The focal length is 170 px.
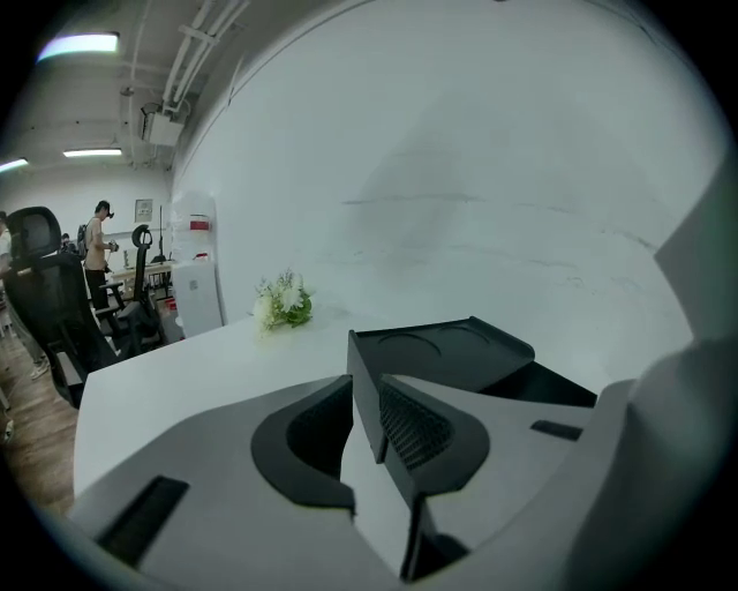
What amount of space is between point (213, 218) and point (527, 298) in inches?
61.35

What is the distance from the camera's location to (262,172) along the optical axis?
1.855 ft

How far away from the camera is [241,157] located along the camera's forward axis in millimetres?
635

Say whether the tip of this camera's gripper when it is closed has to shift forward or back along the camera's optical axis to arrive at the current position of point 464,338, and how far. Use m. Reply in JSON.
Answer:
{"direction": "forward", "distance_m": 0.135}

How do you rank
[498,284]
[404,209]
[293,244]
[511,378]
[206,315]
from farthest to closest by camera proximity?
[206,315] > [293,244] > [404,209] > [498,284] > [511,378]

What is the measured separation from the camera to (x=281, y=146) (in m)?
0.491

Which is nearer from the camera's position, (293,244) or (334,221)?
(334,221)

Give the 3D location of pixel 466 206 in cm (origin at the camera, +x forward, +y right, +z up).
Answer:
(29.7, 19.3, 17.3)

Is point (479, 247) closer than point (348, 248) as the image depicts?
Yes

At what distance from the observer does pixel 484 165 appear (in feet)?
0.852

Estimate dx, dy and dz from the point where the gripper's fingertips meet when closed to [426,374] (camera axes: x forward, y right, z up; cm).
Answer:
(6.2, 5.4, -3.4)

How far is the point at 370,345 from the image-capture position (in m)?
0.221

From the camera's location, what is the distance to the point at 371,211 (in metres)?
0.393

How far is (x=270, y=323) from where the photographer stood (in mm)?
345

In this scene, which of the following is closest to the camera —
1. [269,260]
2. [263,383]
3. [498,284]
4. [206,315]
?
[263,383]

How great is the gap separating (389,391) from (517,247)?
353 millimetres

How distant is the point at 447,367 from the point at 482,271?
0.225 metres

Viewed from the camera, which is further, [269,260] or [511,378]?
[269,260]

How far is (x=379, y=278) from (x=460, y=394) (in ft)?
1.186

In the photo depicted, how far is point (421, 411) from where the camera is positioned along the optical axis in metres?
0.066

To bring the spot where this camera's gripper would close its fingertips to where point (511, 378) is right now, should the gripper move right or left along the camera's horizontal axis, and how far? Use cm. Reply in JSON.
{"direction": "right", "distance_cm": 16.9}

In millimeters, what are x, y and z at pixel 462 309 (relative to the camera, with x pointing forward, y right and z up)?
(341, 199, -36)

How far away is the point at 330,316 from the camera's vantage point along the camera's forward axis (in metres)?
0.457

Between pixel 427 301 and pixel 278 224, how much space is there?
55.9 cm

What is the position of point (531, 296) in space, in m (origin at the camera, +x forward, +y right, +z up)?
(0.269, 0.319, -0.006)

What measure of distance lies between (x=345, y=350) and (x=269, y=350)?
148mm

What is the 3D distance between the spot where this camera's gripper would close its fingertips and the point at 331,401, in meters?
0.040
